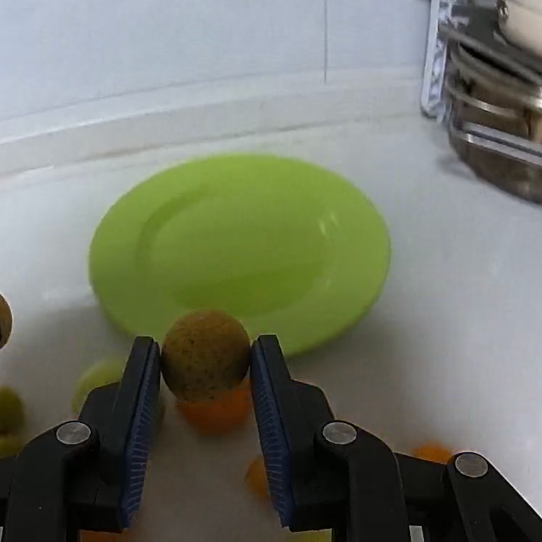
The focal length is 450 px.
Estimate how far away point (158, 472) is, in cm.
21.3
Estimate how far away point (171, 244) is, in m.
0.348
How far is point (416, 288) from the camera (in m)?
0.291
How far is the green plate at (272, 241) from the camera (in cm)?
33.6
